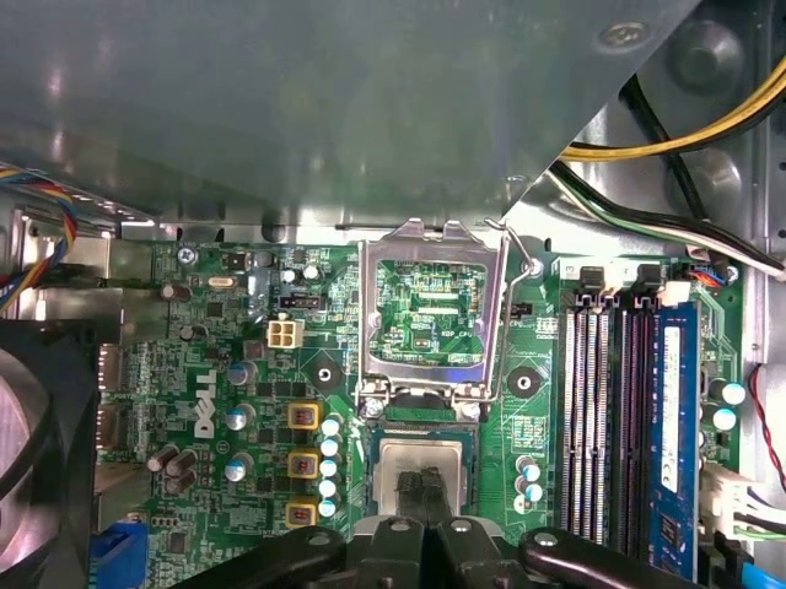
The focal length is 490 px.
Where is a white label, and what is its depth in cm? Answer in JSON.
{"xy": [669, 442], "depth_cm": 15.8}
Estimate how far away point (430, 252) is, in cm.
15.9
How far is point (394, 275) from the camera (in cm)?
18.6
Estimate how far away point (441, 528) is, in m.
0.112
